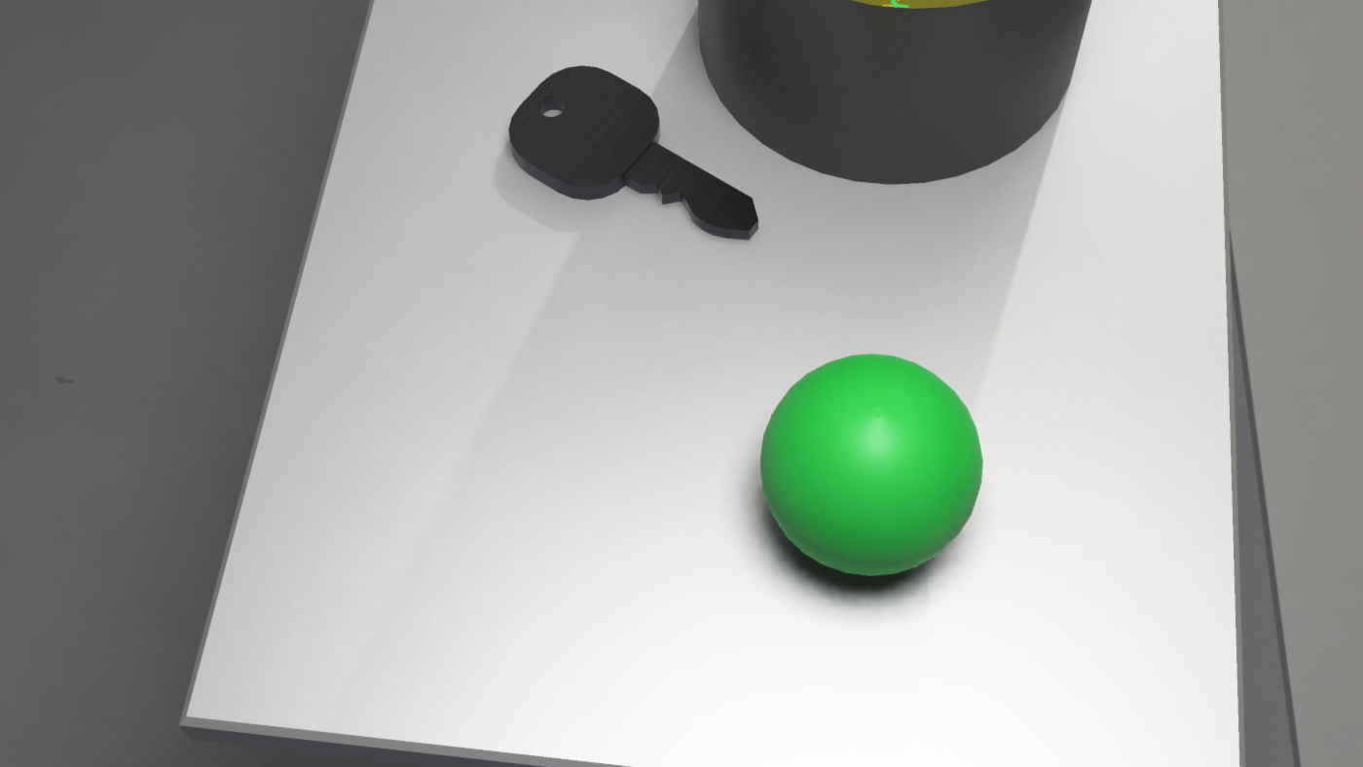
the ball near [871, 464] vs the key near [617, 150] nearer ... The ball
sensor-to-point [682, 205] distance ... 27.2 centimetres
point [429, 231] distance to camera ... 27.1 centimetres
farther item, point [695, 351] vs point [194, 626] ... Point [194, 626]
